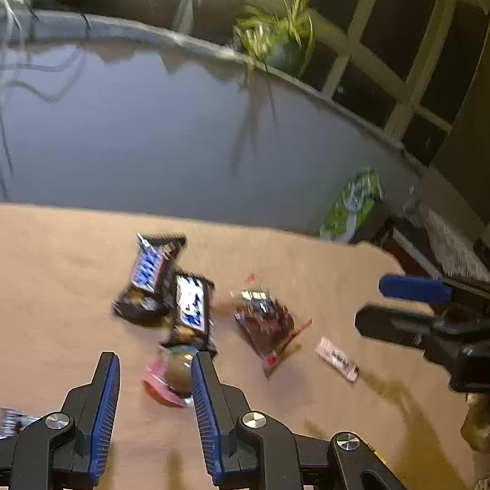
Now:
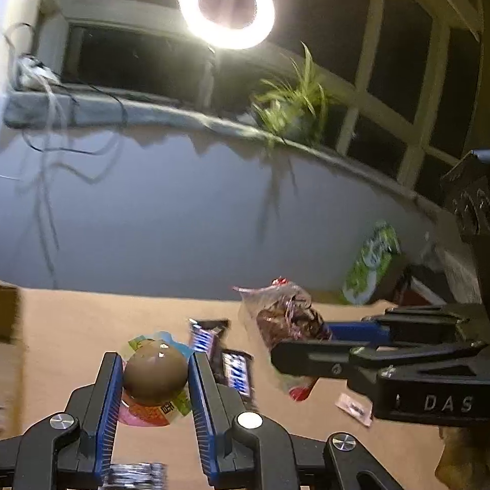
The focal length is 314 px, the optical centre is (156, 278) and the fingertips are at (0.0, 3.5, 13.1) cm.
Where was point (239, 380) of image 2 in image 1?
[194, 311]
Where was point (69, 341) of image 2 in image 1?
out of view
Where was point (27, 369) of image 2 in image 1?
out of view
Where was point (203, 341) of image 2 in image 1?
[152, 260]
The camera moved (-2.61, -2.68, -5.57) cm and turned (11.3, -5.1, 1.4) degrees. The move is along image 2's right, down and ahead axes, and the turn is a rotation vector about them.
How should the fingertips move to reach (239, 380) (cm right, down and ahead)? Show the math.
In image 1: (194, 311)
Lens distortion: too large to triangulate
Depth by eye: about 26.1 cm
Right of the camera: about 7.3 cm
Down from the camera: about 9.0 cm
Offset = (right, down, depth) - fingertips = (7.3, 9.0, 26.1) - (0.0, 3.5, 13.1) = (7.3, 5.5, 13.0) cm
Between the fingers? no
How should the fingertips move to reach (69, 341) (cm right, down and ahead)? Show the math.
In image 1: out of view, so can't triangulate
Depth by eye: about 28.5 cm
Right of the camera: about -8.3 cm
Down from the camera: about 6.0 cm
Offset = (right, down, depth) - fingertips = (-8.3, 6.0, 28.5) - (0.0, 3.5, 13.1) = (-8.3, 2.5, 15.4) cm
Between the fingers? no
